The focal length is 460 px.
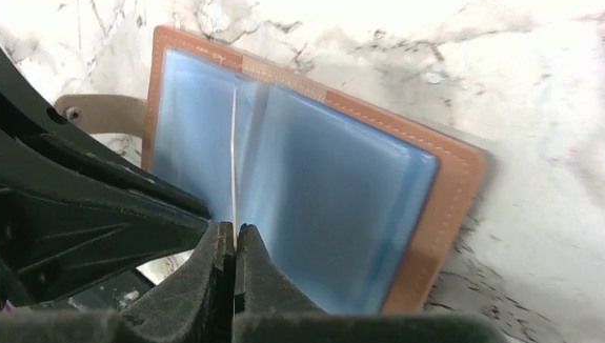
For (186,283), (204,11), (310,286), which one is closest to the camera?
(186,283)

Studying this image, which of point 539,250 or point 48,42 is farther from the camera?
point 48,42

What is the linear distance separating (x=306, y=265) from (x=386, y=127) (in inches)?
2.44

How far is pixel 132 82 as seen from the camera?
0.242 m

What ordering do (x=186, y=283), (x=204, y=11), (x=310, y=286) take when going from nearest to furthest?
(x=186, y=283) → (x=310, y=286) → (x=204, y=11)

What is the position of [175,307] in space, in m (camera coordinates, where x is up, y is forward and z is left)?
(-0.024, 0.078, 0.022)

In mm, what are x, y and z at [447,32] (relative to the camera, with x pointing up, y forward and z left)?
(41, 140, -43)

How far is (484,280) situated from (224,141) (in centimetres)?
11.2

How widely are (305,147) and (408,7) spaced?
0.058 metres

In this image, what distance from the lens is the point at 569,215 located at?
0.130 meters

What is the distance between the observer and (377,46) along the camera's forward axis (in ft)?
0.507

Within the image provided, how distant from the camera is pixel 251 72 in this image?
0.183 metres

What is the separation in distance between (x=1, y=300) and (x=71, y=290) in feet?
0.087

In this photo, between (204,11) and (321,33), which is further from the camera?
(204,11)

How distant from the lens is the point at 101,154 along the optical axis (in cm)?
18.2

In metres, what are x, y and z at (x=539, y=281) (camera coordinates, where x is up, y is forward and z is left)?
(-0.032, 0.137, -0.067)

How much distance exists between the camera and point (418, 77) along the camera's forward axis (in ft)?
0.485

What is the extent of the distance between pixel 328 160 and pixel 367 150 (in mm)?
16

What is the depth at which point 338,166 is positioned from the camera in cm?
16.2

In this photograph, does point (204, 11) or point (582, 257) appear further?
point (204, 11)

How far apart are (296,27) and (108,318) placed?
15.4cm

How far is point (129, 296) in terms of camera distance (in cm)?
28.4

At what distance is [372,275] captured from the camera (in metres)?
0.159
